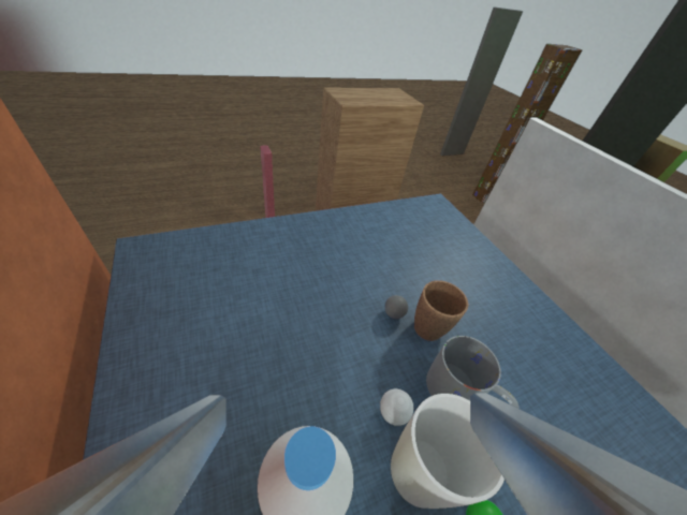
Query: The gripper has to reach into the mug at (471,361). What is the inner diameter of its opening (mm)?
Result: 72 mm.
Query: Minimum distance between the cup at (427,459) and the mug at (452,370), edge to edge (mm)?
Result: 45 mm.
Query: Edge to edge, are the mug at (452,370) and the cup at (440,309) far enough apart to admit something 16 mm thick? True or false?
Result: True.
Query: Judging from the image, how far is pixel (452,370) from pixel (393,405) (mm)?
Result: 132 mm.
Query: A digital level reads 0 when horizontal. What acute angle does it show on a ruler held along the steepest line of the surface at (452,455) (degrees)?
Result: 84 degrees.
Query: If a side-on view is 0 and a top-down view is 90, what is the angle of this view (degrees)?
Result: 44 degrees.
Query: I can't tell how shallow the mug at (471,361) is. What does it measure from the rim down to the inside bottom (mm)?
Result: 73 mm.
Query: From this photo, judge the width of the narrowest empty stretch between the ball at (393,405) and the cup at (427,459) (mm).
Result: 11 mm.
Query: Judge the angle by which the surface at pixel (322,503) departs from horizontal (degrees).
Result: 64 degrees.
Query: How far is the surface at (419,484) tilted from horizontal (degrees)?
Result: 87 degrees.
